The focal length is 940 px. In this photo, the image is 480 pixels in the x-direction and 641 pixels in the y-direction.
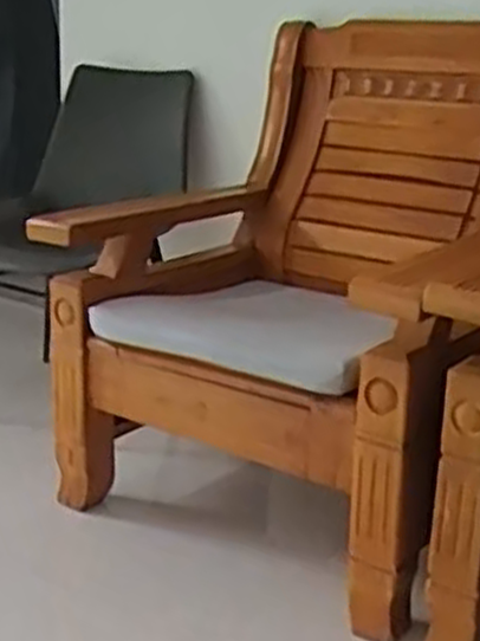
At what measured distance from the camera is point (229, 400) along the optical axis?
4.970 ft

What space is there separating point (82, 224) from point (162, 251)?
1.197 feet

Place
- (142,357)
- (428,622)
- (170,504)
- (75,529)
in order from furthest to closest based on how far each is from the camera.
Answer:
(170,504), (75,529), (142,357), (428,622)

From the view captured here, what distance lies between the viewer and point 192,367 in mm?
1517

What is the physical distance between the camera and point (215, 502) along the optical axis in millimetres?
1931

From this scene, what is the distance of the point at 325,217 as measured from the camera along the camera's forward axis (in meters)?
1.933

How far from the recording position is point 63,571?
1677 mm

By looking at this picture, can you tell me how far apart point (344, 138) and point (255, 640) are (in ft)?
3.271

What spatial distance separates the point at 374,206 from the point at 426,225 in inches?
4.81

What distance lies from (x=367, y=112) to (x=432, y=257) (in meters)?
0.504

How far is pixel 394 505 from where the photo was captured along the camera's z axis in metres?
1.378

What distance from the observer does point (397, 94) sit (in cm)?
184.0

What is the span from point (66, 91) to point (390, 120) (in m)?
0.824

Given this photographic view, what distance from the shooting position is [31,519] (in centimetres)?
179.4

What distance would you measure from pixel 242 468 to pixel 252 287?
383 millimetres

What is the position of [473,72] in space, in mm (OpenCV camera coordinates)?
(451, -478, 1772)

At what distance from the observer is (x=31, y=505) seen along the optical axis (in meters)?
1.813

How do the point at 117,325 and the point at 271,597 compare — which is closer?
the point at 271,597

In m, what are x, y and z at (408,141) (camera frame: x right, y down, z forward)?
(0.337, -0.358, 1.847)

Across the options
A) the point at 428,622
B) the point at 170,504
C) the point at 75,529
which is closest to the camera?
the point at 428,622

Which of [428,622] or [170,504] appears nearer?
[428,622]

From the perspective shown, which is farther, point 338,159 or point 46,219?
point 338,159

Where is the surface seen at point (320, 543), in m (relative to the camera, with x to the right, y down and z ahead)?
(0.189, 0.516, 2.209)
